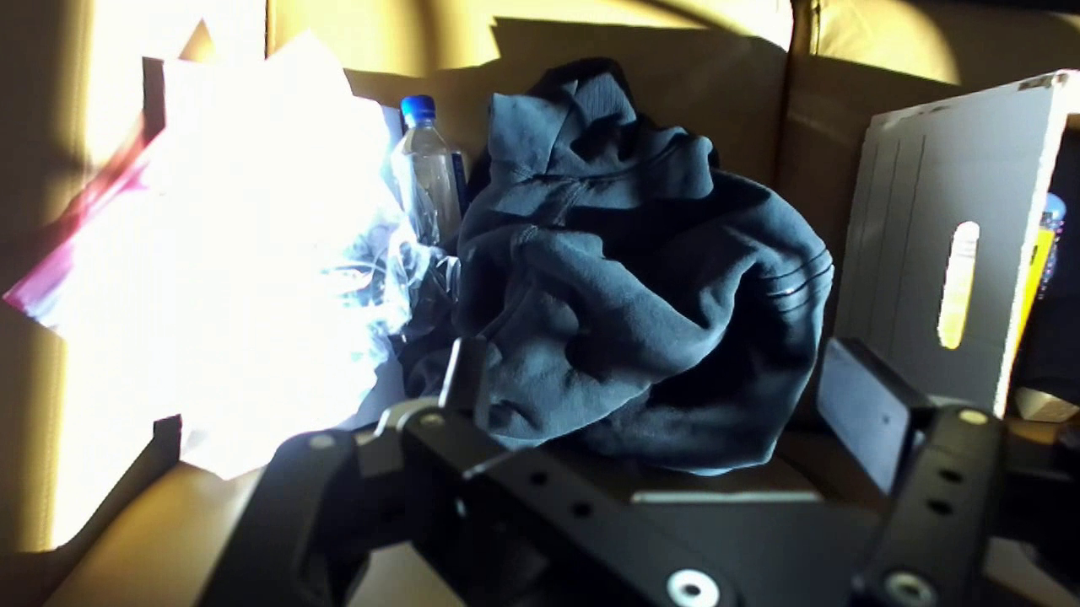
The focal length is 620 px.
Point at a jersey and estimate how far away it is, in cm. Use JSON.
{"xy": [607, 313], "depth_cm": 47.8}
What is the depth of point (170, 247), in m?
0.456
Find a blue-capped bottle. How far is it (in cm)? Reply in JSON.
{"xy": [434, 168], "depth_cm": 61.2}
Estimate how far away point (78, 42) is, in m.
0.407
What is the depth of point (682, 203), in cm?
53.3
